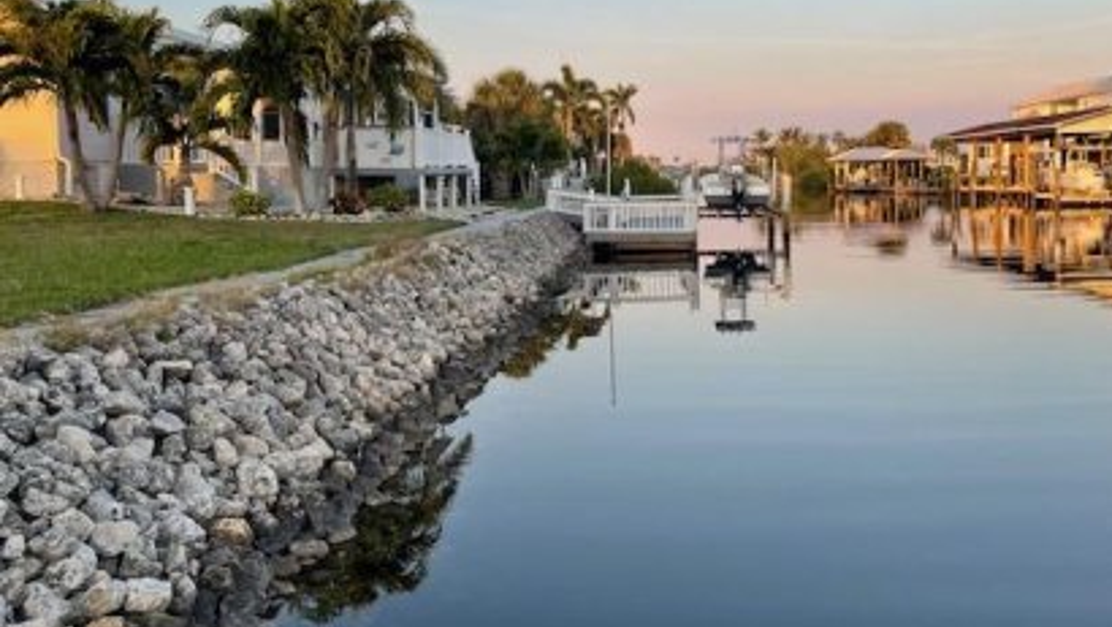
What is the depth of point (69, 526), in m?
7.926
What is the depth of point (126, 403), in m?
10.016
